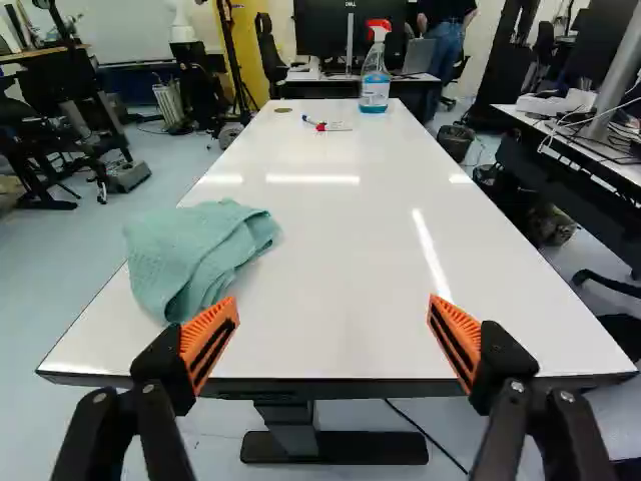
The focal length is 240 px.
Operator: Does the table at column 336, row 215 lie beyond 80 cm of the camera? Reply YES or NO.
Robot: NO.
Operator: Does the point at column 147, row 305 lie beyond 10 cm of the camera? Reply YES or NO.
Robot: YES.
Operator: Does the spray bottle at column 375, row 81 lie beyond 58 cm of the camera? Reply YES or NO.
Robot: YES.
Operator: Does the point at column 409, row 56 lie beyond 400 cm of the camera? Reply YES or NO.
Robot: NO.
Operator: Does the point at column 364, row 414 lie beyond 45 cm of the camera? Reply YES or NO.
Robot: YES.
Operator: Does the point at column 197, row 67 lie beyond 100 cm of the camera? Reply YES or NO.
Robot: YES.
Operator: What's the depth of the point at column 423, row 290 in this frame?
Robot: 29.8 cm.
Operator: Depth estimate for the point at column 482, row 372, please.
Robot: 11.3 cm.
